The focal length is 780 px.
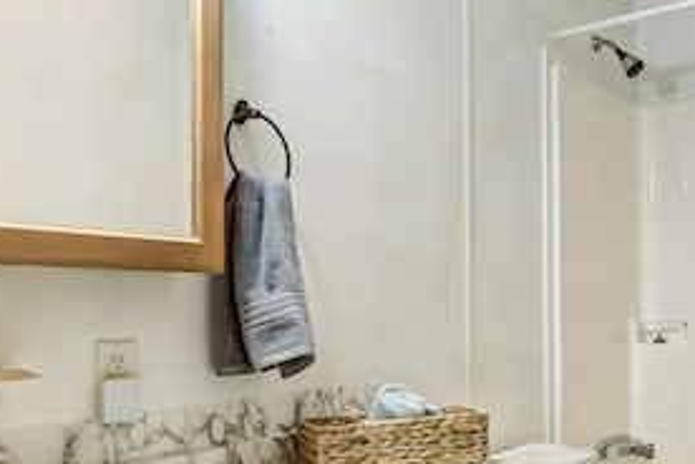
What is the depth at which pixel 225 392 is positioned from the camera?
4.95ft

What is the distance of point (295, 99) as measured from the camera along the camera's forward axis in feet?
5.65

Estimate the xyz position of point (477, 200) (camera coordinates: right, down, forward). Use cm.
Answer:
(38, -9, 221)

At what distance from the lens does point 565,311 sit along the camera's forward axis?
2.52m

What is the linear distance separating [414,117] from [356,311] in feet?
1.77

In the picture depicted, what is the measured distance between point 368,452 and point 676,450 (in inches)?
72.0

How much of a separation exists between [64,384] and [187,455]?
26 centimetres

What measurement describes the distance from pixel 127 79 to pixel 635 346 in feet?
7.45

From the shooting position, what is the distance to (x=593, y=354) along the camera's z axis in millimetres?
2669

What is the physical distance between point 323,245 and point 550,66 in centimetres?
123

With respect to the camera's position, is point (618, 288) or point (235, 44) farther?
point (618, 288)

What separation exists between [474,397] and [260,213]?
95 cm

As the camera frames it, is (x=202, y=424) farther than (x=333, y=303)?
No

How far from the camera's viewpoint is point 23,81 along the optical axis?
1270 millimetres

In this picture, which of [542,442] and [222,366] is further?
[542,442]

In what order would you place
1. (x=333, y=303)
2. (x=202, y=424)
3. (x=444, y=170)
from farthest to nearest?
1. (x=444, y=170)
2. (x=333, y=303)
3. (x=202, y=424)

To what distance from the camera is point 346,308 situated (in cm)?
178

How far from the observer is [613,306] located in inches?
111

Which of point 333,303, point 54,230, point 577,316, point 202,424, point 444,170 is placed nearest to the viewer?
point 54,230

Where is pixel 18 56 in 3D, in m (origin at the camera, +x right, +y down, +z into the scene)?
(-0.47, -0.25, 1.27)

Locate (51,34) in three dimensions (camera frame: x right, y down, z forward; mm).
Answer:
(-439, -295, 1310)

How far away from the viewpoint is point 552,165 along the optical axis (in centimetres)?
252

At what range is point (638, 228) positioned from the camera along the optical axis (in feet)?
9.85
